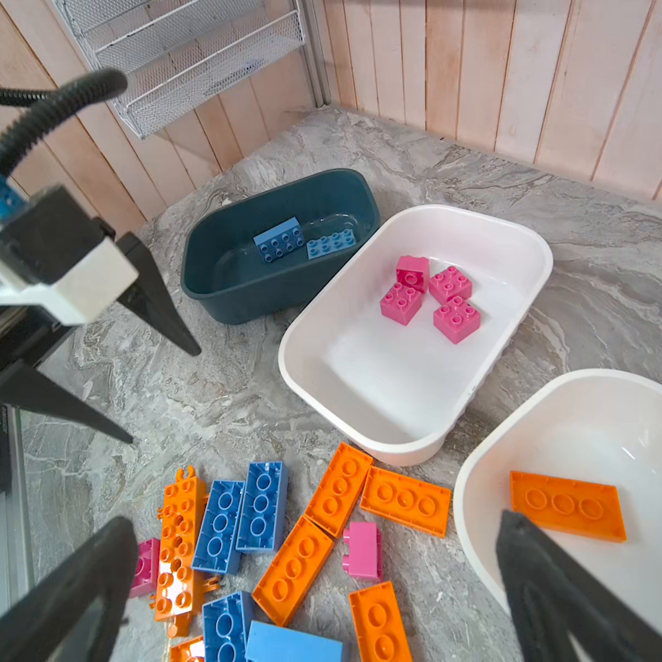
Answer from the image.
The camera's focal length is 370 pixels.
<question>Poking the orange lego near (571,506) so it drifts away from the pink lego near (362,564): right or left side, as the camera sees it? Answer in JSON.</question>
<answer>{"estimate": "left"}</answer>
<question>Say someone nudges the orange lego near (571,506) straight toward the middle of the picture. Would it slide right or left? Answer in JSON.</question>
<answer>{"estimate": "left"}</answer>
